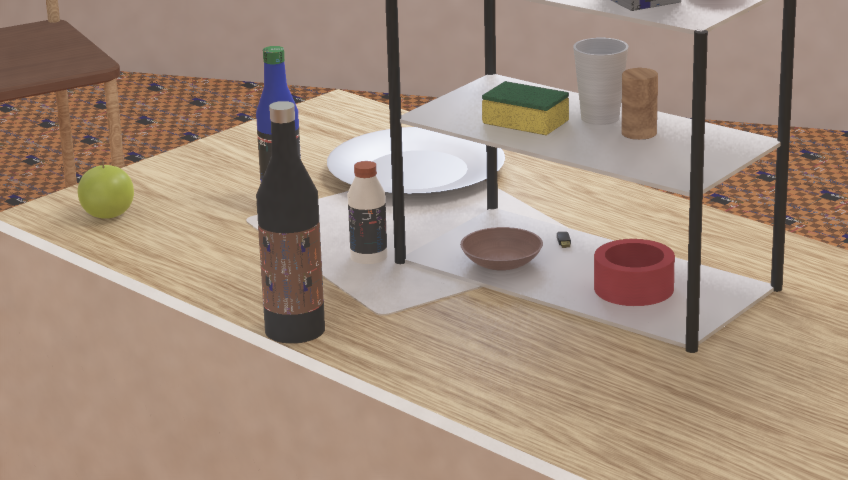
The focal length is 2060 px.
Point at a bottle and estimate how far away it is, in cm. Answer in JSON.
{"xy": [289, 238], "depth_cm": 250.6}
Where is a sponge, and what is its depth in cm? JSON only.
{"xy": [525, 108], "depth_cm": 261.6}
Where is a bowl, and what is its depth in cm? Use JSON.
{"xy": [501, 247], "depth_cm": 277.7}
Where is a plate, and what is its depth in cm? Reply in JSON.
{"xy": [422, 160], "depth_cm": 309.3}
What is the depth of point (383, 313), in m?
2.629
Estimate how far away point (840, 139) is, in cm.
525.6
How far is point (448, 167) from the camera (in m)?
3.065
